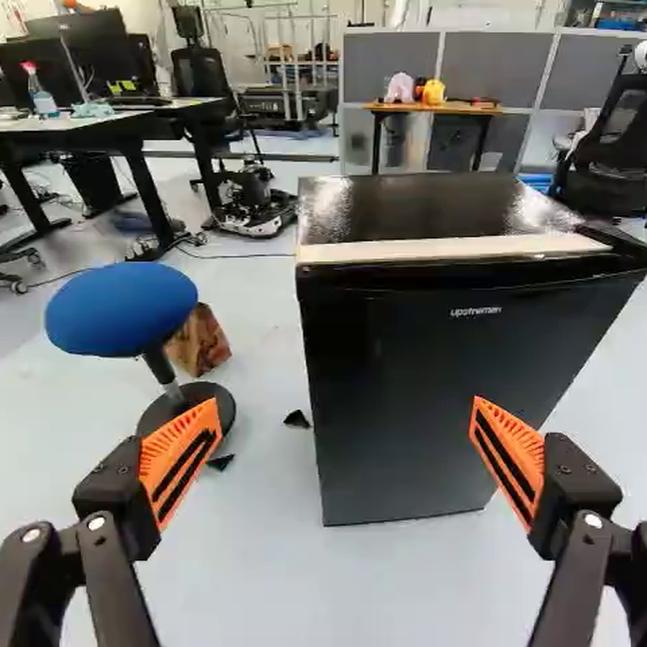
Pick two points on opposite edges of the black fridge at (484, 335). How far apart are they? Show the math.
Actual size ≈ 45.6 cm
Edge pixels: (304, 354), (614, 322)
Size in pixels = √((614 - 304)² + (354 - 322)²) = 312 px
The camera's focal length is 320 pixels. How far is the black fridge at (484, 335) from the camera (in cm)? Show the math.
Distance from the camera = focal length × actual size / size in pixels = 320 × 45.6 / 312 = 46.8 cm
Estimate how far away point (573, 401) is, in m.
1.20
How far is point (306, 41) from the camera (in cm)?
517.7
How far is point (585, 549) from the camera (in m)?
0.10
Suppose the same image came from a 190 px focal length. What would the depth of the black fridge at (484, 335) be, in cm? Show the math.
Distance from the camera = focal length × actual size / size in pixels = 190 × 45.6 / 312 = 27.8 cm
